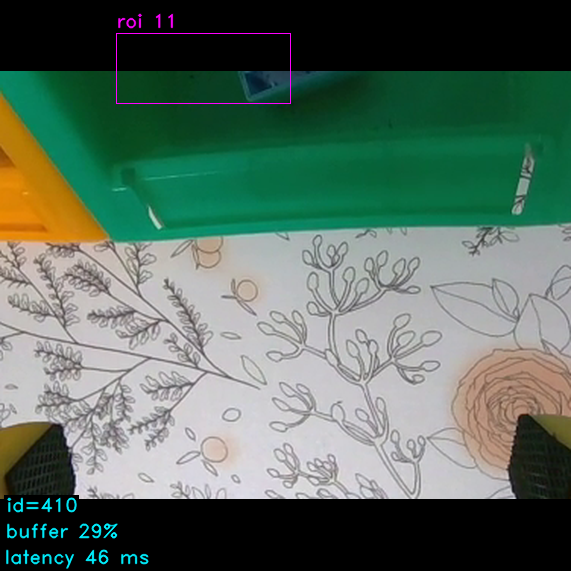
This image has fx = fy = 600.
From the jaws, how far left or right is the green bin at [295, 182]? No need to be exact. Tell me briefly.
Roughly 2 mm right.
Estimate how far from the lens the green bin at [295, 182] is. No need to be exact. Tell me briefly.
Around 136 mm.
